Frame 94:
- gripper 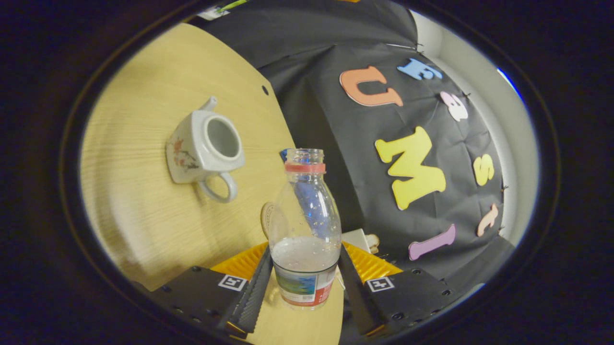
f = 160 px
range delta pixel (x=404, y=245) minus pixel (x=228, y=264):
17.9 in
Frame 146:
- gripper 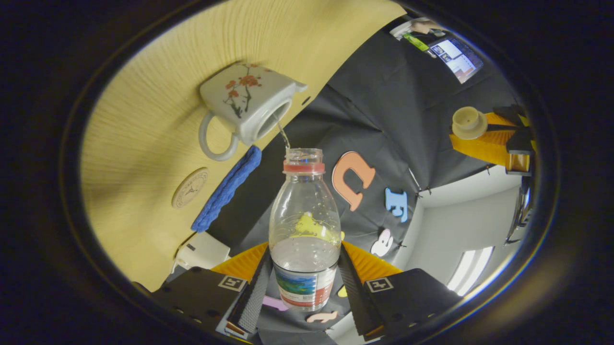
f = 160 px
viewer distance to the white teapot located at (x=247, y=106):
2.4 in
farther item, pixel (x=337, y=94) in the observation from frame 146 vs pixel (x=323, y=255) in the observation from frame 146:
Pixel (x=337, y=94) in the observation from frame 146
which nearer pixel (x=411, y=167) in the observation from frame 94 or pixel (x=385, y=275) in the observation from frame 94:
Pixel (x=385, y=275) in the observation from frame 94
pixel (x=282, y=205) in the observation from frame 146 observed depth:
4.2 in
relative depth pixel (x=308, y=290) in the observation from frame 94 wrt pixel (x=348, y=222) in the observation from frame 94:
-21.2 in
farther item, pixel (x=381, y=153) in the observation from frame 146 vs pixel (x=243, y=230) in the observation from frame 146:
Pixel (x=381, y=153) in the observation from frame 146
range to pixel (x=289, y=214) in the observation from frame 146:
4.0 in
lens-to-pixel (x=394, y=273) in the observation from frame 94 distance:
2.6 in
